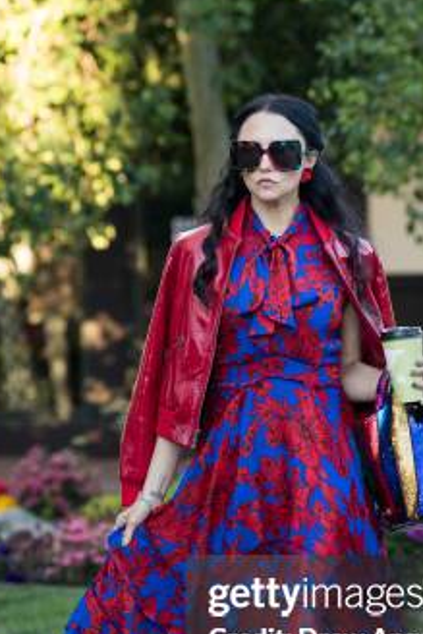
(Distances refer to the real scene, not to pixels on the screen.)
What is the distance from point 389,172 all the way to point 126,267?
10.0 metres

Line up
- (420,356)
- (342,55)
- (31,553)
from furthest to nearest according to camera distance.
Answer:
(342,55) > (31,553) > (420,356)

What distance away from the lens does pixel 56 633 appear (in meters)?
13.2

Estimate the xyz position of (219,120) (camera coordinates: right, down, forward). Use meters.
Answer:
(0.06, -1.59, 24.91)

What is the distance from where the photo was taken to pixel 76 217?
23.9 meters

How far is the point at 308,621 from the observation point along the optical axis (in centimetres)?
688

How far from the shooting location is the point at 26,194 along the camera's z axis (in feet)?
76.1

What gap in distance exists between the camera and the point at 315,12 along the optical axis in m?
26.2

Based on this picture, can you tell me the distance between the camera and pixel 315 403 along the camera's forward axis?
23.1ft

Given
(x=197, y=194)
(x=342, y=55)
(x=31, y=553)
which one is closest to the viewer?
(x=31, y=553)

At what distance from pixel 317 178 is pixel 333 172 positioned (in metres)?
0.08

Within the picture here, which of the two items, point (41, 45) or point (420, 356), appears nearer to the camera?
point (420, 356)

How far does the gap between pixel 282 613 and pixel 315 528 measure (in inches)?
8.3

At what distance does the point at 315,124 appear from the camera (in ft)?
23.6

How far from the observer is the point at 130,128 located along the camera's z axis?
78.1 feet

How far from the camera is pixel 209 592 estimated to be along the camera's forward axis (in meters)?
6.98

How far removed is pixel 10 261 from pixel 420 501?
19.6 metres

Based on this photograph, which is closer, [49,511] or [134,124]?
[49,511]

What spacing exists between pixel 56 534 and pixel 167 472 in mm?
9317

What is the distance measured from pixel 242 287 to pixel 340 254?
259mm

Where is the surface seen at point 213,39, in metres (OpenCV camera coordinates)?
(0.02, -2.21, 24.48)

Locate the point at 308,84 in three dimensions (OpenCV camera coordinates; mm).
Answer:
(849, -2045, 26912)

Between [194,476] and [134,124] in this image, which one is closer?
[194,476]
